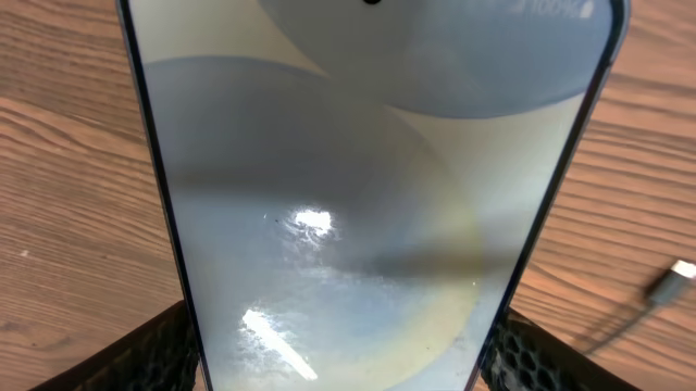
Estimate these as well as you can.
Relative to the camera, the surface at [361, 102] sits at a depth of 7 centimeters.
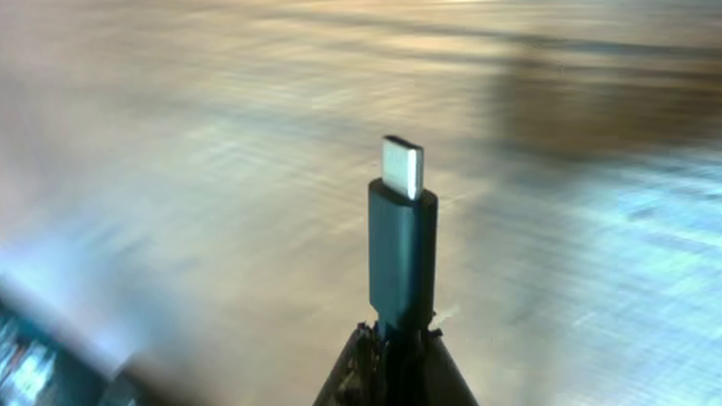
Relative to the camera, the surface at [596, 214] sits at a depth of 10 centimeters.
